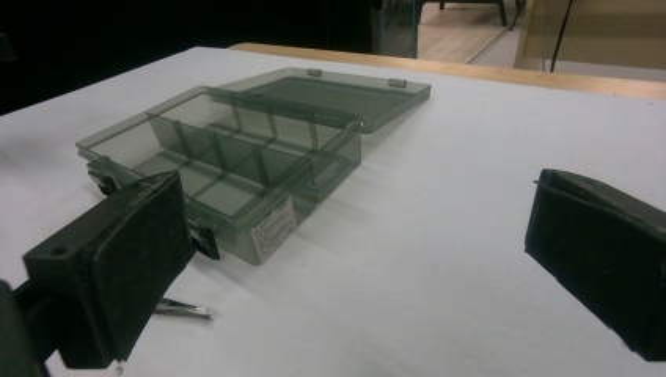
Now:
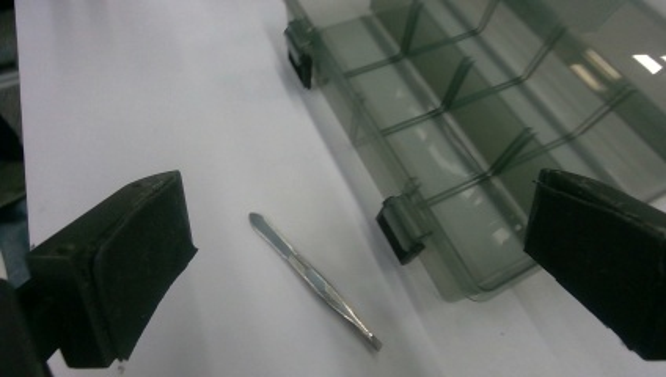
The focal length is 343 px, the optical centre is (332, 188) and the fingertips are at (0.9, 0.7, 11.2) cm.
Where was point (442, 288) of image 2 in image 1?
[250, 260]
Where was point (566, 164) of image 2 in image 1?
[316, 162]
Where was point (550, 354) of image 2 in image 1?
[337, 257]
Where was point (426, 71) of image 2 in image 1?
[209, 160]
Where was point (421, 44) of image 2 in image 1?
[202, 149]
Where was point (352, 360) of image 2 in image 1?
[192, 339]
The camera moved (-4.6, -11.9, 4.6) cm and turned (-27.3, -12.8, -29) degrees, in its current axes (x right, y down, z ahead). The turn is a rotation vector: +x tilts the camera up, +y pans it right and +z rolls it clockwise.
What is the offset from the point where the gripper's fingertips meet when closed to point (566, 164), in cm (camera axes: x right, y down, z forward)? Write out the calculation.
In image 1: (316, 162)
Lens distortion: small
Corrected for the turn = (316, 162) rotated by (27.3, 12.8, 29) degrees = (460, -2)
Disparity in y = -2 - 164 = -166 px
Pixels from centre = -2 - 188 = -190 px
Depth = (focal length · move down - pixels from centre · move ahead) / disparity = (343 · (-11.9) - (-190) · 4.6) / (-166) = (-4081.7 - (-874)) / (-166) = -3207.7 / (-166) = 19.3 cm
Right of the camera = (x - centre x) · depth / focal length = (566 - 332) · 19.3 / 343 = 13.2 cm
Down from the camera = (y - centre y) · depth / focal length = (164 - 188) · 19.3 / 343 = -1.4 cm
Offset = (right, down, depth) - fingertips = (13.2, -1.4, 19.3) - (0.9, 0.7, 11.2) = (12.3, -2.1, 8.1) cm
Is that point where the fingertips would close? no
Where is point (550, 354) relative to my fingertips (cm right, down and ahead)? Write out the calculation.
In image 1: (337, 257)
Lens distortion: small
Corrected for the turn = (337, 257) rotated by (27.3, 12.8, 29) degrees = (421, 110)
Disparity in y = 110 - 354 = -244 px
Pixels from centre = 110 - 188 = -78 px
Depth = (focal length · move down - pixels from centre · move ahead) / disparity = (343 · (-11.9) - (-78) · 4.6) / (-244) = (-4081.7 - (-358.8)) / (-244) = -3722.9 / (-244) = 15.3 cm
Right of the camera ≈ 9.9 cm
Down from the camera ≈ 7.5 cm
Offset = (right, down, depth) - fingertips = (9.9, 7.5, 15.3) - (0.9, 0.7, 11.2) = (9.0, 6.8, 4.1) cm
Is that point where the fingertips would close? no
